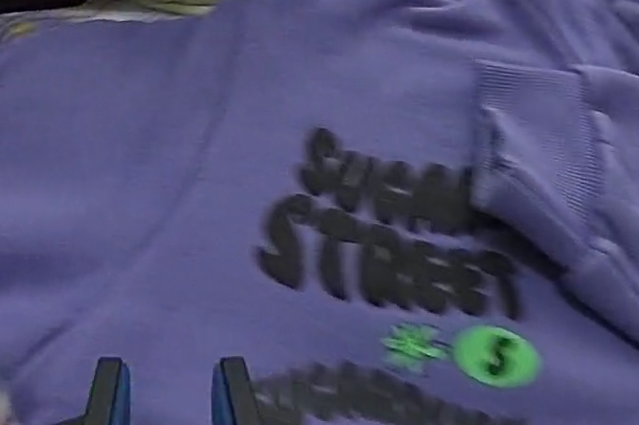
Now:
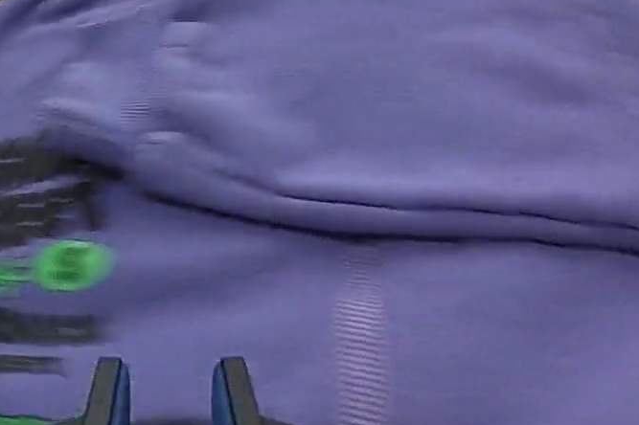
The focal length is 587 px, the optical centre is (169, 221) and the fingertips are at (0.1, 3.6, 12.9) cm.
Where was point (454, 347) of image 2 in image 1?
out of view
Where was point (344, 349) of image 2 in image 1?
out of view
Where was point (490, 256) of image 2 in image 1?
out of view
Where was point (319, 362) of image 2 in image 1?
out of view
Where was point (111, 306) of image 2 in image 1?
[531, 414]
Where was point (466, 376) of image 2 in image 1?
out of view
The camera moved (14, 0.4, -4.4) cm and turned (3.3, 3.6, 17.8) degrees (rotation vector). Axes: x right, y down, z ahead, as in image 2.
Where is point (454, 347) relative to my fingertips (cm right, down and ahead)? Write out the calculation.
Same point in image 1: out of view, so can't triangulate
Depth by eye: about 15.3 cm
Right of the camera: about 8.3 cm
Down from the camera: about 3.7 cm
From the fingertips = (right, down, depth) - fingertips = (8.3, 3.7, 15.3) - (0.1, 3.6, 12.9) = (8.2, 0.1, 2.4) cm
Between the fingers? no
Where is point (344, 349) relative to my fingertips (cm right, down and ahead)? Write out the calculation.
Same point in image 1: out of view, so can't triangulate
Depth by eye: about 16.4 cm
Right of the camera: about 5.1 cm
Down from the camera: about 3.8 cm
From the fingertips = (right, down, depth) - fingertips = (5.1, 3.8, 16.4) - (0.1, 3.6, 12.9) = (5.0, 0.2, 3.5) cm
Between the fingers? no
